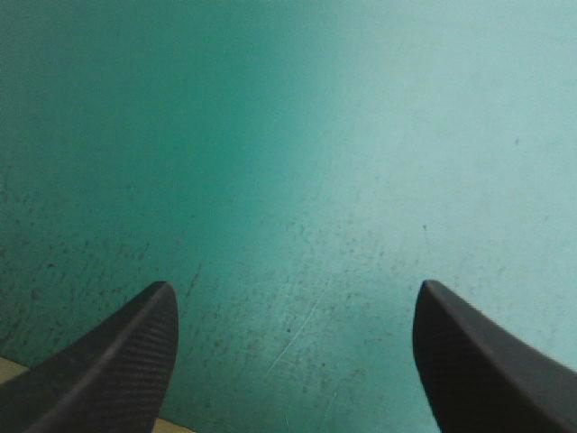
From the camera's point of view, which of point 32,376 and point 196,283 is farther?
point 196,283

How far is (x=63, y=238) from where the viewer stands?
0.36 meters

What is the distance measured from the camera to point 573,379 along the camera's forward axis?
0.245 ft

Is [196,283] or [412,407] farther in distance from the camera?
[196,283]

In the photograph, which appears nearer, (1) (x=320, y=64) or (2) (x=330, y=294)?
(2) (x=330, y=294)

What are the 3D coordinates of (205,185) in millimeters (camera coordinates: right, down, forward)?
(-65, -8, 350)

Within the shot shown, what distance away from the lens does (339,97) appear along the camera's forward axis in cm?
34.7

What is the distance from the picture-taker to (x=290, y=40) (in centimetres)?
37.0

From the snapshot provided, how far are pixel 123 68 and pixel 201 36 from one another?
0.247 ft

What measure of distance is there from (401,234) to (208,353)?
0.521 ft

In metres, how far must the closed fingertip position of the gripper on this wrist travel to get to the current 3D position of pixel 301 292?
0.19

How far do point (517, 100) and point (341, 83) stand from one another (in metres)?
0.13

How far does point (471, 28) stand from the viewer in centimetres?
34.2

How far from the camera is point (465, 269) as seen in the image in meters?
0.29

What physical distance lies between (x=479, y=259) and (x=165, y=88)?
27.9cm

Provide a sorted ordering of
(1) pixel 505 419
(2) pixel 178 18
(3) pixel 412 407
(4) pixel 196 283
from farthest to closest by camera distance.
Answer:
(2) pixel 178 18 > (4) pixel 196 283 > (3) pixel 412 407 > (1) pixel 505 419

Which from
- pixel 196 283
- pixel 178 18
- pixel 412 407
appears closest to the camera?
pixel 412 407

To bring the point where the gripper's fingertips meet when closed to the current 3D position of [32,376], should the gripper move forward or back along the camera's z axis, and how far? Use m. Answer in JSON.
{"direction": "back", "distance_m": 0.047}

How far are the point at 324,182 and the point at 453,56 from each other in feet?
0.45

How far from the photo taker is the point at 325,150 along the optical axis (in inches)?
13.29

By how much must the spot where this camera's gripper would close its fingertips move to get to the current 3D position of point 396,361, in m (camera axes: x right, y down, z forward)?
(0.069, 0.075, 0.166)

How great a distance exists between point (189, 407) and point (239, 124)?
0.21m

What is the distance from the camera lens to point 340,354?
297 millimetres

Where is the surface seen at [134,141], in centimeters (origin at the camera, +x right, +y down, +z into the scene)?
(-12.7, -4.5, 37.2)

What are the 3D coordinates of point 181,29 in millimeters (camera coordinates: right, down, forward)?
(-93, -147, 395)

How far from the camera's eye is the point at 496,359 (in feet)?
0.27

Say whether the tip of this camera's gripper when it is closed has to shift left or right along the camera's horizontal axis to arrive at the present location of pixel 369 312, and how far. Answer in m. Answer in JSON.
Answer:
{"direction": "right", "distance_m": 0.053}
